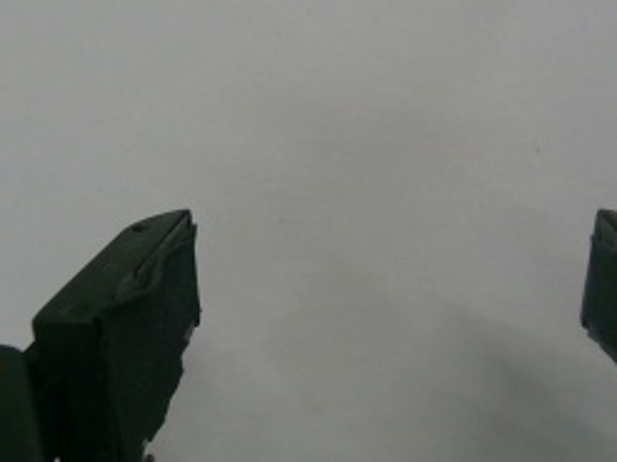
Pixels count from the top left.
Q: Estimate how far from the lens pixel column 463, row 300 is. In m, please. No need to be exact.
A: 0.13m
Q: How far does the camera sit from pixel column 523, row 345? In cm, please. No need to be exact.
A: 12cm
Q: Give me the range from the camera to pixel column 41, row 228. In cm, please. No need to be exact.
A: 14cm
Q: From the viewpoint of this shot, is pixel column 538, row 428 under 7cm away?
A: no
